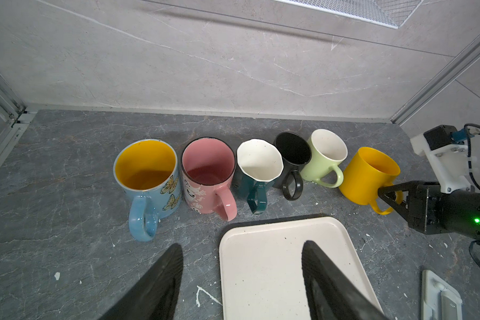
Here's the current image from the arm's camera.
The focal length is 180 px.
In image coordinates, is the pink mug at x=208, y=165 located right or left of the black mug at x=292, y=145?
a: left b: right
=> a
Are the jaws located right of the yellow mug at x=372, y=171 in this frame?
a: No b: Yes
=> a
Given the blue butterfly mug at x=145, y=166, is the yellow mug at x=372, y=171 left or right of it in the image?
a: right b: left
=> a
